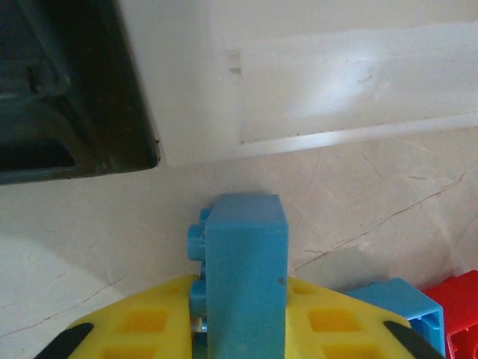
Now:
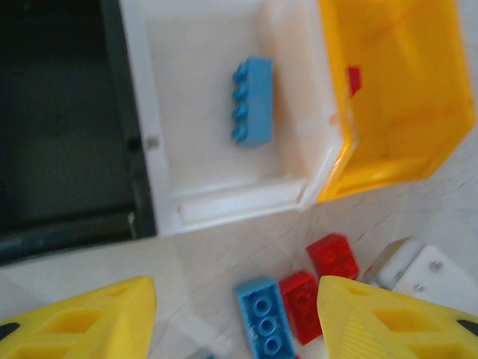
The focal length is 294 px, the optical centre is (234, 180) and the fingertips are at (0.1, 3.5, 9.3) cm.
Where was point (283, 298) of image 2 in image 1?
[448, 344]
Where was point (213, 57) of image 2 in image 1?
out of view
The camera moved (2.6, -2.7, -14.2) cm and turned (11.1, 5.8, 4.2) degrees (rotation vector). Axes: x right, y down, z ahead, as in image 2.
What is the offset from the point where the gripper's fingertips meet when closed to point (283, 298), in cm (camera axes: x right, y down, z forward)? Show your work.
Same point in image 1: (448, 344)
Lens distortion: small
Corrected for the turn = (448, 344) rotated by (-11.1, -5.8, -4.2) degrees = (443, 395)
Shift in x = 443 - 283 = 160 px
Pixels from centre = 443 - 234 = 209 px
Depth = (focal length × move right - pixels from centre × move ahead) / shift = (294 × 2.6 - 209 × (-14.2)) / 160 = (764.4 - (-2967.8)) / 160 = 3732.2 / 160 = 23.3 cm
Right of the camera = (x - centre x) × depth / focal length = (283 - 234) × 23.3 / 294 = 3.9 cm
Down from the camera = (y - centre y) × depth / focal length = (298 - 180) × 23.3 / 294 = 9.4 cm
From the fingertips = (right, down, depth) - fingertips = (3.9, 9.4, 23.3) - (0.1, 3.5, 9.3) = (3.8, 5.9, 14.0) cm
Between the fingers? no
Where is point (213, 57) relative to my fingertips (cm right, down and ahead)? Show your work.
Same point in image 1: out of view, so can't triangulate
Estimated depth ≈ 24.5 cm
Right of the camera = (x - centre x) × depth / focal length = (213 - 234) × 24.5 / 294 = -1.8 cm
Down from the camera = (y - centre y) × depth / focal length = (57 - 180) × 24.5 / 294 = -10.2 cm
From the fingertips = (right, down, depth) - fingertips = (-1.8, -10.2, 24.5) - (0.1, 3.5, 9.3) = (-1.9, -13.7, 15.2) cm
Between the fingers? no
